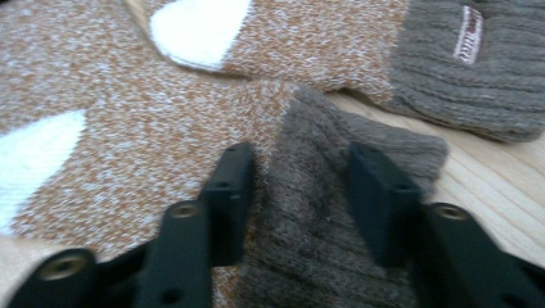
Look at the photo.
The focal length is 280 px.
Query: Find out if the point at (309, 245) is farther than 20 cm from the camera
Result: No.
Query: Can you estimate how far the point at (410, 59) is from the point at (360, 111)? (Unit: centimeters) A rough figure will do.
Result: Approximately 4 cm.
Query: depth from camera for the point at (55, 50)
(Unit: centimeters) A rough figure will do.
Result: I'd say 13 cm.
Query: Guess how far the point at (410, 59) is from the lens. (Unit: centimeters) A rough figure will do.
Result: Around 14 cm.
